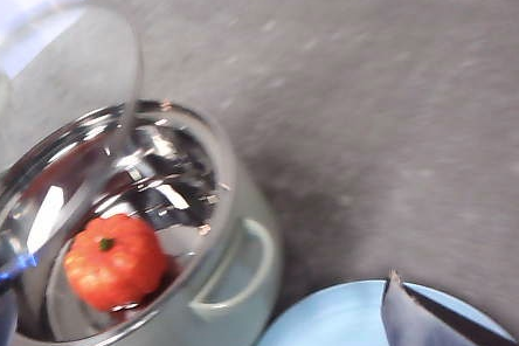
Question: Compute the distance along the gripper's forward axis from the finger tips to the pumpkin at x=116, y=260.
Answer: 239 millimeters

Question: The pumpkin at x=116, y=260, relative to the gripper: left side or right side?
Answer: left

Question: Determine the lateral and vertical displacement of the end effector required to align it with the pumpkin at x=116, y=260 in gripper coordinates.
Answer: left by 64 millimeters; down by 122 millimeters

